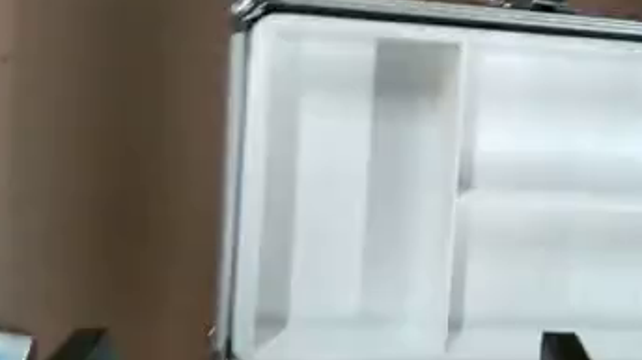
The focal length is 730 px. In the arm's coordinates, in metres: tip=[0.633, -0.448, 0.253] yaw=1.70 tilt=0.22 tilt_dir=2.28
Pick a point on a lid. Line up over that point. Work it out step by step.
Lid: at (463, 181)
Where the gripper would land: (288, 220)
Gap right in the picture ≈ 0.081 m
Gap up in the picture ≈ 0.015 m
Picture right, in the arm's axes = (cos(yaw), sin(yaw)) = (cos(1.70), sin(1.70)) = (-0.129, 0.992)
Picture up, in the arm's axes = (-sin(yaw), cos(yaw)) = (-0.992, -0.129)
Move = gap right × picture right + gap up × picture up = 0.081 × (-0.129, 0.992) + 0.015 × (-0.992, -0.129) = (-0.025, 0.078) m
New position = tip + move = (0.633, -0.448) + (-0.025, 0.078) = (0.608, -0.370) m
Length of the move = √((-0.025)² + 0.078²) = 0.082 m
Already lined up (within 0.02 m)? 0.082 ≥ 0.02, so no
